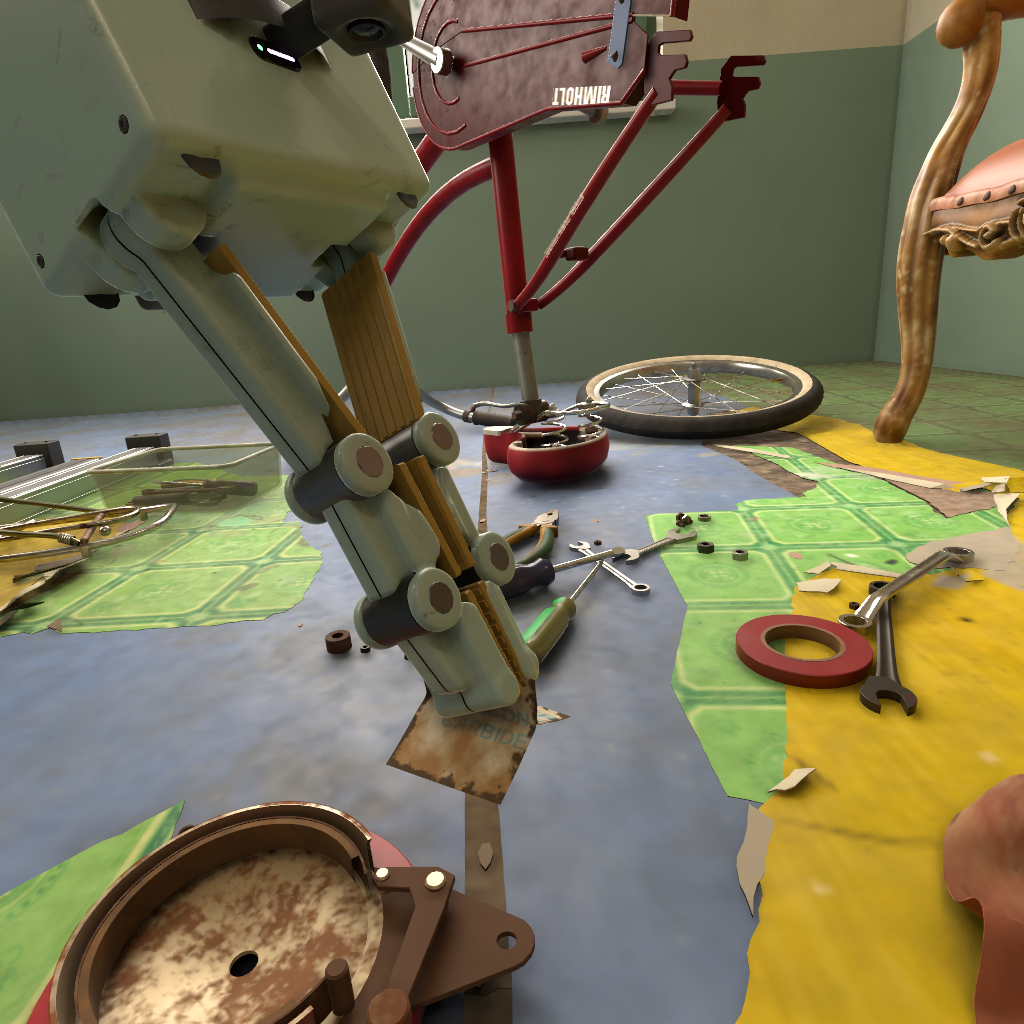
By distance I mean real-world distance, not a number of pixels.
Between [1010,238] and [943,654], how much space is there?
0.669m

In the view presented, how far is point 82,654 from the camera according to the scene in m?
0.518

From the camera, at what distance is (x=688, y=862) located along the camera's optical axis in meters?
0.284

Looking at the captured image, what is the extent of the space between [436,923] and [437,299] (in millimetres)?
2257

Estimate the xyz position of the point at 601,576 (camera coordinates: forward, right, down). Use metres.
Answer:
(0.600, 0.084, 0.061)

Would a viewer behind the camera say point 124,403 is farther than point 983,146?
Yes

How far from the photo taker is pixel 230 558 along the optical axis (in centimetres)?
71.9

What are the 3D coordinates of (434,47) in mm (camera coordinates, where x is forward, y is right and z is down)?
(828, -101, -602)

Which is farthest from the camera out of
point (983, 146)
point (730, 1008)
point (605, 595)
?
point (983, 146)

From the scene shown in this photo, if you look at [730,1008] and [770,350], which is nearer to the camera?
[730,1008]

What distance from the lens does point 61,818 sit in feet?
1.109

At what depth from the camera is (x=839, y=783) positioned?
1.059 feet

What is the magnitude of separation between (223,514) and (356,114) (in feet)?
2.548

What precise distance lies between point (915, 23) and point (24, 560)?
273.8 cm

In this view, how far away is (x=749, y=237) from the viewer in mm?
2234

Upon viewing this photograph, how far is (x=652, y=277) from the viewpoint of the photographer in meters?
2.269

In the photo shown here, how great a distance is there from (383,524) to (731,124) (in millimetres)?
2445

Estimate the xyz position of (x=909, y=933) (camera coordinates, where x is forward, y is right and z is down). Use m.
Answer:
(0.245, 0.153, 0.162)

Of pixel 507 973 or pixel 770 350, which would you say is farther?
pixel 770 350

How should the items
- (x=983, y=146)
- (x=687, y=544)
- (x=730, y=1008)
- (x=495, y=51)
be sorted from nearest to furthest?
(x=730, y=1008) < (x=687, y=544) < (x=495, y=51) < (x=983, y=146)

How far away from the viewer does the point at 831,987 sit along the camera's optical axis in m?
0.228

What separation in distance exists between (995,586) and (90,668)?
28.55 inches

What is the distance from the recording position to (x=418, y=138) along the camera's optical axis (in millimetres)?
2136
